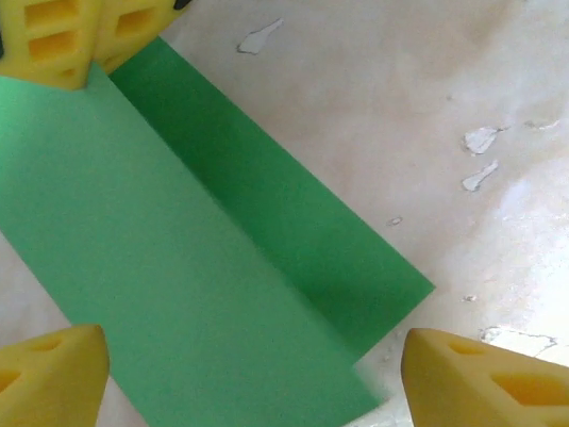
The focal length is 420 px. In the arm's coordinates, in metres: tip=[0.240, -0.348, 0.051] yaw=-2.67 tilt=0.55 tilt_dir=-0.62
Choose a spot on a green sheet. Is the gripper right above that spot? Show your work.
Green sheet: pixel (339, 263)
Where the gripper would land: (288, 307)
Gap right in the picture: about 0.016 m
Gap up in the picture: about 0.014 m
Picture right, in the arm's axes = (cos(yaw), sin(yaw)) = (cos(-2.67), sin(-2.67)) = (-0.891, -0.454)
Picture up, in the arm's axes = (-sin(yaw), cos(yaw)) = (0.454, -0.891)
Move = gap right * picture right + gap up * picture up = 0.016 * (-0.891, -0.454) + 0.014 * (0.454, -0.891) = (-0.008, -0.020) m
New position = tip + move = (0.240, -0.348) + (-0.008, -0.020) = (0.232, -0.368) m
Distance to move = sqrt((-0.008)^2 + (-0.020)^2) = 0.022 m
Lined up (within 0.02 m)? 0.022 >= 0.02, so no
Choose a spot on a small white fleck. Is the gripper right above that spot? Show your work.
Small white fleck: pixel (254, 42)
Where the gripper would land: (288, 307)
Gap right in the picture: about -0.010 m
Gap up in the picture: about 0.084 m
Picture right, in the arm's axes = (cos(yaw), sin(yaw)) = (cos(-2.67), sin(-2.67)) = (-0.891, -0.454)
Picture up, in the arm's axes = (-sin(yaw), cos(yaw)) = (0.454, -0.891)
Move = gap right * picture right + gap up * picture up = -0.010 * (-0.891, -0.454) + 0.084 * (0.454, -0.891) = (0.047, -0.070) m
New position = tip + move = (0.240, -0.348) + (0.047, -0.070) = (0.287, -0.418) m
Distance to move = sqrt(0.047^2 + (-0.070)^2) = 0.084 m
Lined up (within 0.02 m)? 0.084 >= 0.02, so no
